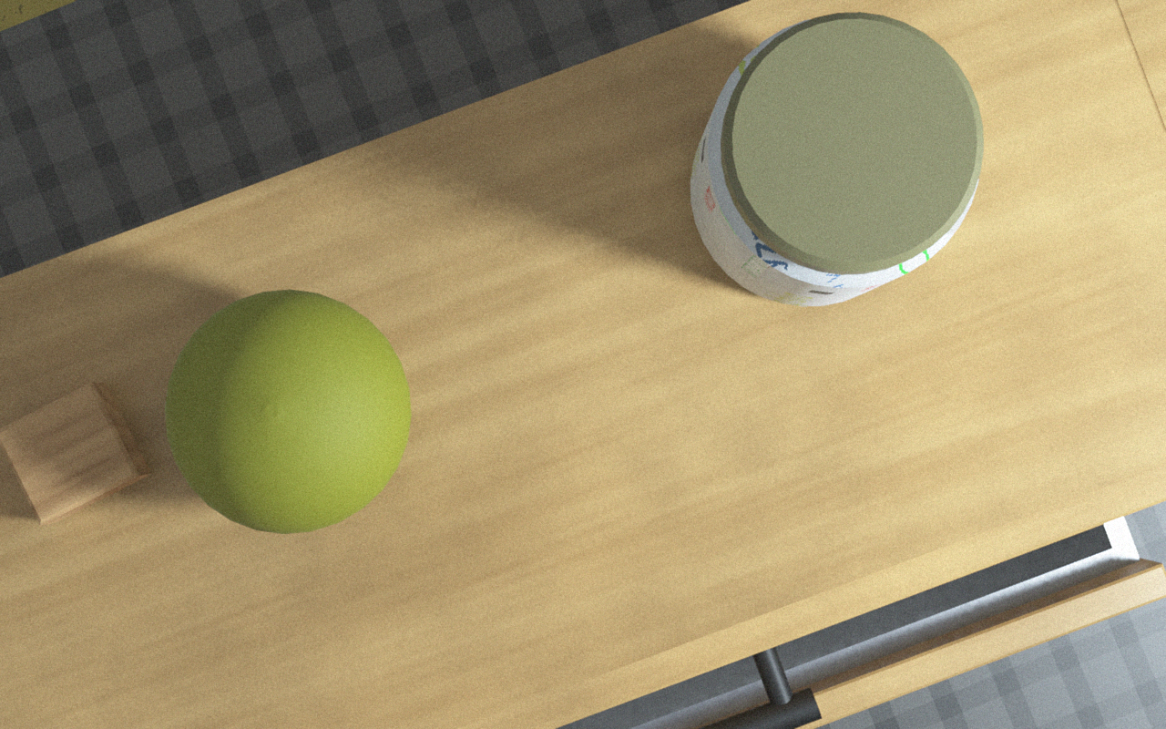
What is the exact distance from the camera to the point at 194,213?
24.99 inches

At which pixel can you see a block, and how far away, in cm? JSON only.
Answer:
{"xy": [72, 453], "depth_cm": 61.3}

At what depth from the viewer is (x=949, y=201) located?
521mm

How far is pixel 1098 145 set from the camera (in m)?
0.635

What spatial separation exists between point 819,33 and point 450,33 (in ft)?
1.486

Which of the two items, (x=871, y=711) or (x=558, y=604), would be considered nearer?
(x=558, y=604)

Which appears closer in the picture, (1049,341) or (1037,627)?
(1049,341)

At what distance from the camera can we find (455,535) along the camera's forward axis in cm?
63.2

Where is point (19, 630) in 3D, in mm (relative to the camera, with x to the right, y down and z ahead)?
(-162, 76, 632)

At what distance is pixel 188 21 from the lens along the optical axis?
95.6 centimetres

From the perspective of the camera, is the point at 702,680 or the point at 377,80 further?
the point at 377,80

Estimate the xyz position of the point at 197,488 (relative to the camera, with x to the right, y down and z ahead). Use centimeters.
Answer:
(-10.3, 3.3, 58.7)

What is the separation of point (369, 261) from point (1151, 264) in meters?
0.226

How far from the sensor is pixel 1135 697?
948mm

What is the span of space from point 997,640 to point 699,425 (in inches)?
8.66

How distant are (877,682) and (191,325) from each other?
0.303 metres

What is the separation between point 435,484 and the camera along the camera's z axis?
0.633m

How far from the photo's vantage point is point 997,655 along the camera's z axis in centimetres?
79.9
